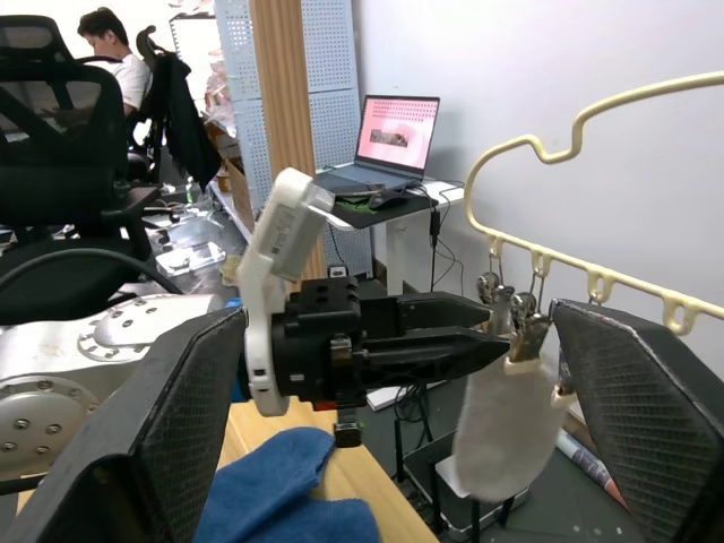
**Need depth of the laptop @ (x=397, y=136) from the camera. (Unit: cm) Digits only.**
145

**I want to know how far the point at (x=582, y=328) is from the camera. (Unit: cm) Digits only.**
9

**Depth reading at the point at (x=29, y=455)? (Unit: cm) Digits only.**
21

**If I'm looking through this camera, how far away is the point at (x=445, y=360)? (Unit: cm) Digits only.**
20

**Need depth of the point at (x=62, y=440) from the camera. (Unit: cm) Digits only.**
21

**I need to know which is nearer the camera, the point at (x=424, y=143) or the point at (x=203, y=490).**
point at (x=203, y=490)

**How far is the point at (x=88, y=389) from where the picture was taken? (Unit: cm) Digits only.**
20

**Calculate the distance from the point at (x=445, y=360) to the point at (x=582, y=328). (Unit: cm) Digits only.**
11

